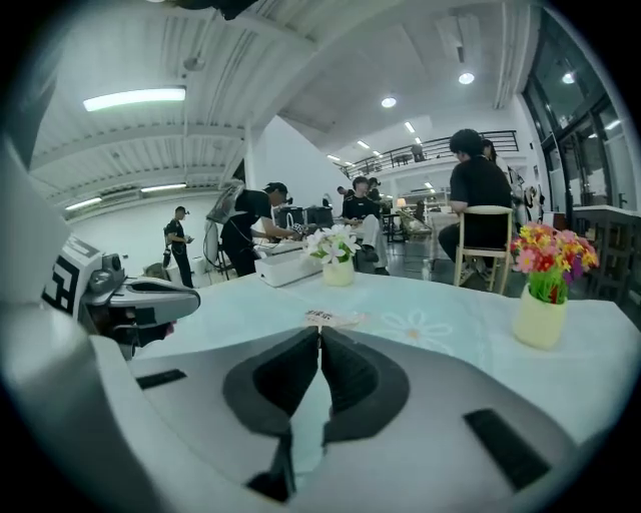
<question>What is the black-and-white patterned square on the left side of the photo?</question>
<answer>It looks like a printed marker with a blocky black-and-white pattern, attached to a piece of equipment.</answer>
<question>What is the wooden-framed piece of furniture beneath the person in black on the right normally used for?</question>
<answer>It is a chair, which is used for sitting on.</answer>
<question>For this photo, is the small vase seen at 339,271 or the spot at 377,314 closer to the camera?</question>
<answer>the spot at 377,314</answer>
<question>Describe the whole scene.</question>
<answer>A gripper reaches over a table covered with a pale cloth, inside a large, bright room with a high white ceiling. Several people in dark clothes are standing or sitting in the background, and there are tall dark-framed windows on the right.</answer>
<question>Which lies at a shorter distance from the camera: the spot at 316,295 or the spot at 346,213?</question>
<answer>the spot at 316,295</answer>
